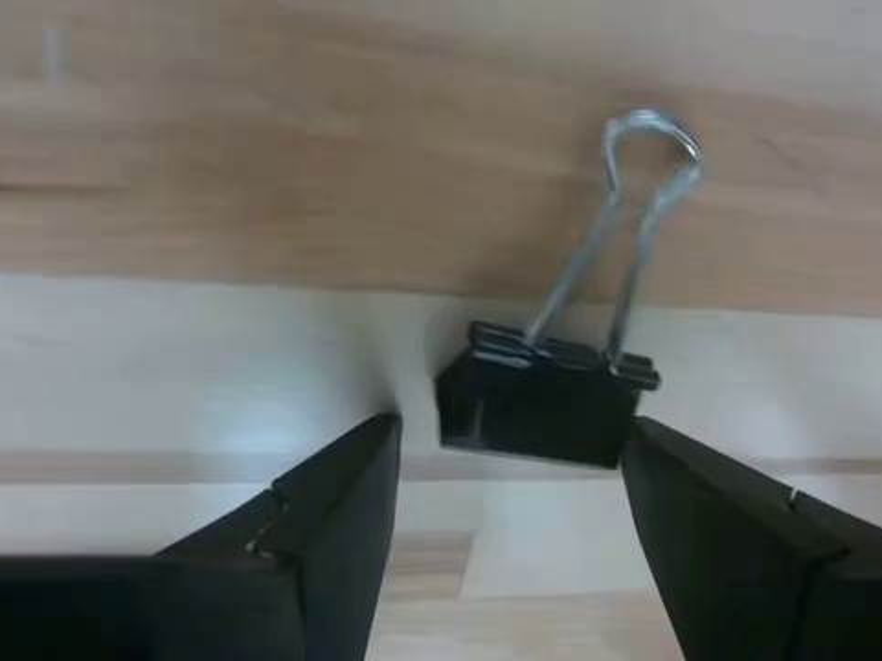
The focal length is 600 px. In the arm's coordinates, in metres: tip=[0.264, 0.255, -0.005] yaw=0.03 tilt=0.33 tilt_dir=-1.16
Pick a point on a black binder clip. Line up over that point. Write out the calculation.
Black binder clip: pixel (537, 404)
Where the gripper would land: (514, 434)
Error right in the image: about 0.003 m
Error up in the image: about 0.009 m
Image right, in the arm's axes = (cos(yaw), sin(yaw)) = (cos(0.03), sin(0.03)) = (1.000, 0.030)
Image up, in the arm's axes = (-sin(yaw), cos(yaw)) = (-0.030, 1.000)
Move = error right * image right + error up * image up = 0.003 * (1.000, 0.030) + 0.009 * (-0.030, 1.000) = (0.003, 0.009) m
New position = tip + move = (0.264, 0.255) + (0.003, 0.009) = (0.267, 0.264) m
Length of the move = sqrt(0.003^2 + 0.009^2) = 0.009 m
Lined up before the move (within 0.02 m)? 0.009 < 0.02, so yes
